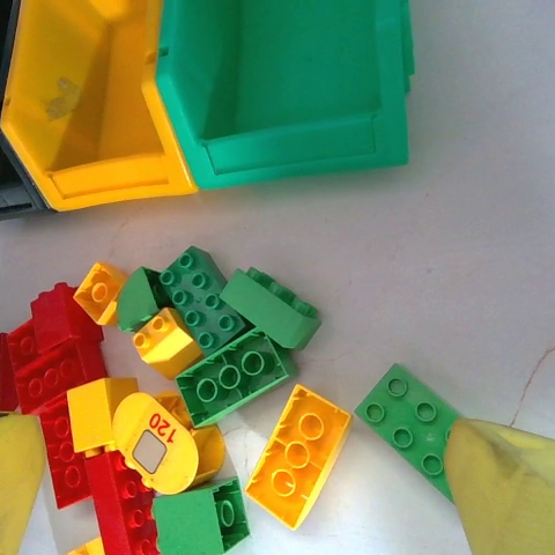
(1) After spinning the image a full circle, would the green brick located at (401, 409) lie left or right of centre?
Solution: right
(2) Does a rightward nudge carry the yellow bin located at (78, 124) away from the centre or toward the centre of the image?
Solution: toward the centre
